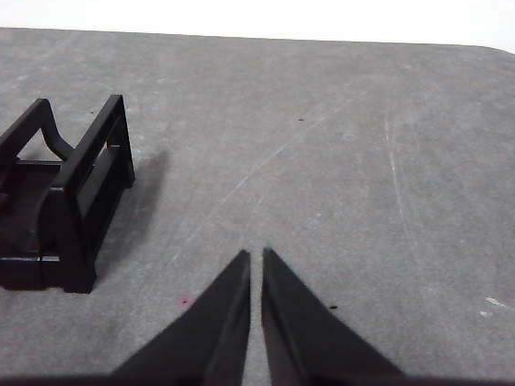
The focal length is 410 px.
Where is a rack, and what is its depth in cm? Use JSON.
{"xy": [54, 207], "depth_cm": 21.8}
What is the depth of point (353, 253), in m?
0.291
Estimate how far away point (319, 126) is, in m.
0.445
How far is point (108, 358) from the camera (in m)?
0.220
